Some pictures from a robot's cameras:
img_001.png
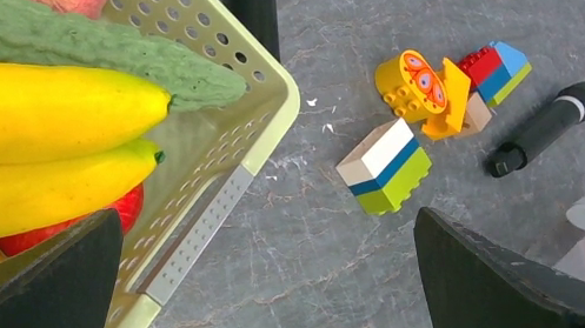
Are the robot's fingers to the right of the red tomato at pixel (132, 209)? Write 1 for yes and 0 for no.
1
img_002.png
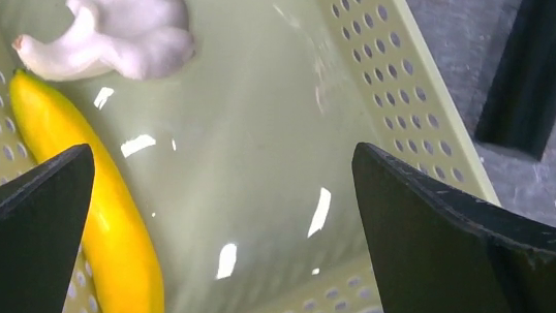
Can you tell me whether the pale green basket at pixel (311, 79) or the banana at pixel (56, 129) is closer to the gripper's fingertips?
banana
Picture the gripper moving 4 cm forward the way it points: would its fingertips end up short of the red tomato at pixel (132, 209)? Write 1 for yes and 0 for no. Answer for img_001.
1
